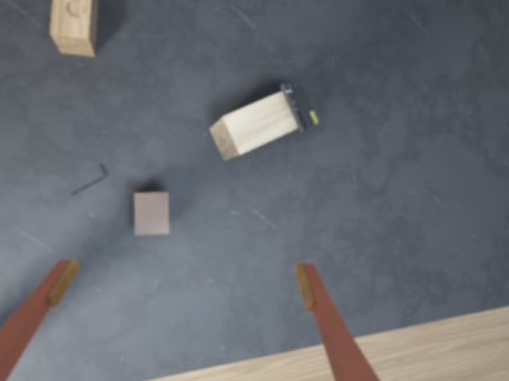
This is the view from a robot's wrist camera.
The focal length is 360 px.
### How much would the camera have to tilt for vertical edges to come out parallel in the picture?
72°.

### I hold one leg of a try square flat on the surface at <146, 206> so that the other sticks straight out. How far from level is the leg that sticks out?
90°.

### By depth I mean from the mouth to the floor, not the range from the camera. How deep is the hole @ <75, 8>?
0.5 cm.

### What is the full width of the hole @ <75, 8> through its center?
2.1 cm.

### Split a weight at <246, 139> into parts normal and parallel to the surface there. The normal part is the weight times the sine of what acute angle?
90°.

